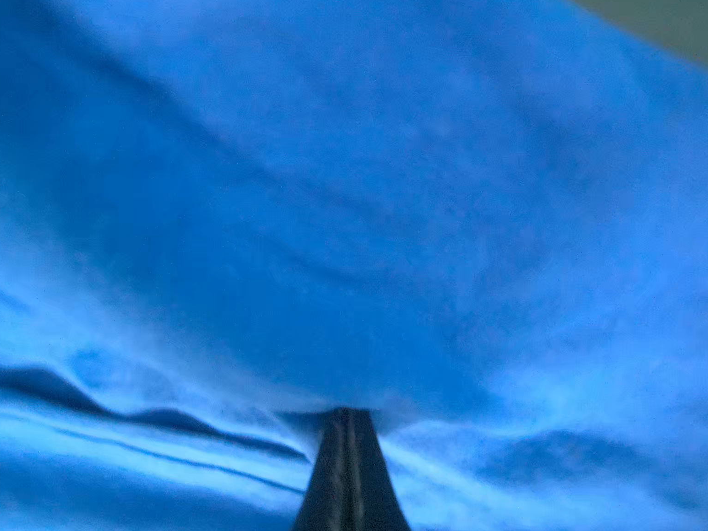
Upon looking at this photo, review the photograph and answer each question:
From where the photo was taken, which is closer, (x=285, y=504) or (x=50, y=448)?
(x=50, y=448)

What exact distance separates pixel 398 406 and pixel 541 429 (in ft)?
0.152

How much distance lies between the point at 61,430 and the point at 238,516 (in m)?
0.069

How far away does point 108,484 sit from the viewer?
10.8cm

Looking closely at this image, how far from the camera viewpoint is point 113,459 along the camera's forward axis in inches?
4.18

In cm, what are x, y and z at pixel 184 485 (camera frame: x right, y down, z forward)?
(-6.3, 7.5, 11.5)

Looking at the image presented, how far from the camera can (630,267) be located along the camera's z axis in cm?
7.8

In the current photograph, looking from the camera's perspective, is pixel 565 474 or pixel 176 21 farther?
pixel 565 474

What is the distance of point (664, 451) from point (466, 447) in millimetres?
59

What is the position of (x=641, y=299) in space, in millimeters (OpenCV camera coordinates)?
(71, 8, 80)

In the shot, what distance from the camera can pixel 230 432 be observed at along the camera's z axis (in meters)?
0.105

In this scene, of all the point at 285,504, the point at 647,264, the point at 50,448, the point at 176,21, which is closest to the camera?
the point at 176,21

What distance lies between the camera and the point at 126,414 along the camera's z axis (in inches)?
3.83

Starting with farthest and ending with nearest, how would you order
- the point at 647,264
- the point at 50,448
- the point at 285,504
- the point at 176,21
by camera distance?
1. the point at 285,504
2. the point at 50,448
3. the point at 647,264
4. the point at 176,21

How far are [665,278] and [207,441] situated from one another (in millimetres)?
139

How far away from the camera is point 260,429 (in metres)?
0.104

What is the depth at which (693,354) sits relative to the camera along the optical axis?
85mm

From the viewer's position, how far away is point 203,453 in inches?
4.26

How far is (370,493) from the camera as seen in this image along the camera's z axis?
0.067 m

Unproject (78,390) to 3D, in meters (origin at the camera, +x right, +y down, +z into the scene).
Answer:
(-0.084, 0.035, 0.092)

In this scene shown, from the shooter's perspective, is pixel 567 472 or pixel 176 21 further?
pixel 567 472

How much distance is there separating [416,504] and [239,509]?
6.9cm

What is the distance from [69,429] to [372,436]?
0.095 metres
